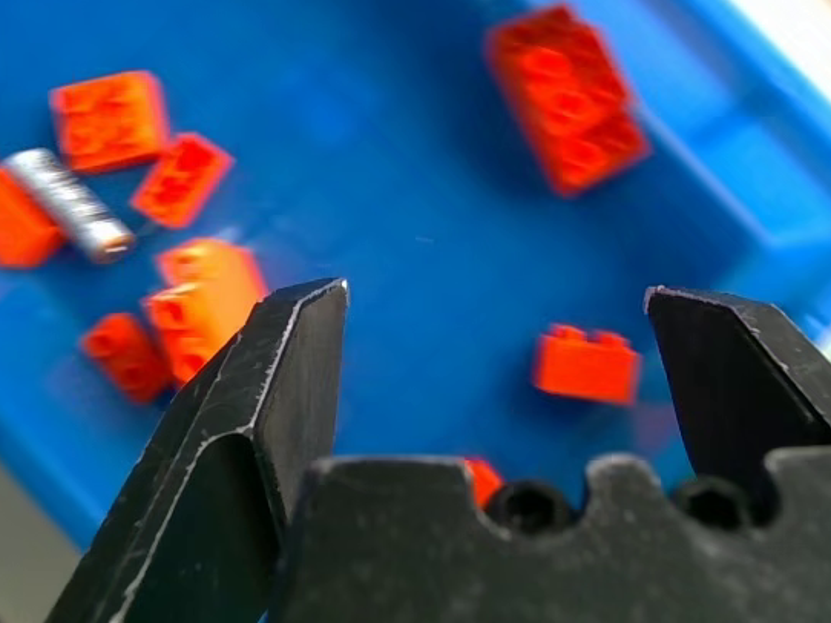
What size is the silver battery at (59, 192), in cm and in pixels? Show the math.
True span ≈ 5.0 cm
Edges: (20, 151), (120, 256)
Apparent span = √((120 − 20)² + (256 − 151)²) = 145 px
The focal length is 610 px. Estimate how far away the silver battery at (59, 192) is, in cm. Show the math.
Depth = focal length × true span / apparent span = 610 × 5.0 / 145 = 21.0 cm
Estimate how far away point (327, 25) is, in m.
0.225
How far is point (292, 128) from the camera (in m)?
0.221
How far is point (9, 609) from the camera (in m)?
0.200
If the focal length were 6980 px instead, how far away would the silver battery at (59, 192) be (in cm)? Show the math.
Depth = focal length × true span / apparent span = 6980 × 5.0 / 145 = 240.7 cm
